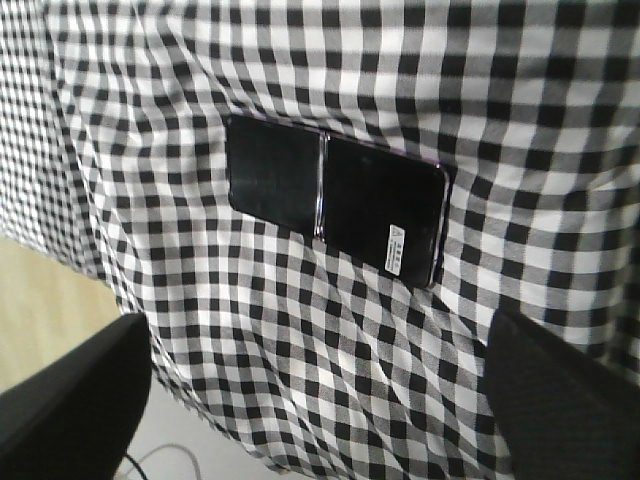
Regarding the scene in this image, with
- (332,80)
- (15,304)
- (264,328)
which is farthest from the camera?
(15,304)

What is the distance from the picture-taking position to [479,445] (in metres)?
0.273

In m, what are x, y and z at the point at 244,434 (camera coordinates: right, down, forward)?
(-0.059, 0.155, 0.377)

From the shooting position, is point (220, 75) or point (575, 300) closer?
point (575, 300)

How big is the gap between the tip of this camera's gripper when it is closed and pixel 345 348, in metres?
0.202

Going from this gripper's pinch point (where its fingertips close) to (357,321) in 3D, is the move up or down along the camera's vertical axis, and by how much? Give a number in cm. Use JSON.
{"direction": "down", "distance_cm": 2.9}

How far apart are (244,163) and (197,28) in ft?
0.302

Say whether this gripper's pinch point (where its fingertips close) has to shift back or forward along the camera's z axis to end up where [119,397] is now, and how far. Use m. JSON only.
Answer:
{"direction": "back", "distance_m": 0.019}

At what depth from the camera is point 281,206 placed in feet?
1.121

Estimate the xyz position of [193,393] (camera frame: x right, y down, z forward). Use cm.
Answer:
(-10.0, 12.8, 38.9)

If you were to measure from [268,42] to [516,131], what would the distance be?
0.138 m

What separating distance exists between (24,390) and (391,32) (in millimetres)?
206

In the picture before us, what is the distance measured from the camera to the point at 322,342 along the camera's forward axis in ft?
1.066

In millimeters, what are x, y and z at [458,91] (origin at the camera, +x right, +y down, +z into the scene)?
(62, -63, 226)

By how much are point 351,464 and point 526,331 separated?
25.5cm

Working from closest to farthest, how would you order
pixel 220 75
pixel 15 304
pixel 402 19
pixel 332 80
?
1. pixel 402 19
2. pixel 332 80
3. pixel 220 75
4. pixel 15 304

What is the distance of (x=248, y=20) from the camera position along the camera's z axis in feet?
0.893

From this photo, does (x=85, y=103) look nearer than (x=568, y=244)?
No

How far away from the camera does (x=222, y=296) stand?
1.219 feet

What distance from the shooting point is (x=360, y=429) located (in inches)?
12.61

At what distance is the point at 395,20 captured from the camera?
228 mm

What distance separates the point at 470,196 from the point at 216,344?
223 millimetres

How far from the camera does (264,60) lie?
0.913 feet

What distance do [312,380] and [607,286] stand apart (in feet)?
0.608

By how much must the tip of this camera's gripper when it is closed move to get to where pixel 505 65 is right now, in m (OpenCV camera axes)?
(0.078, -0.100, 0.091)

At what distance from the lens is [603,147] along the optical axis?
0.220m

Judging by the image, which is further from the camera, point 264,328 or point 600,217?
point 264,328
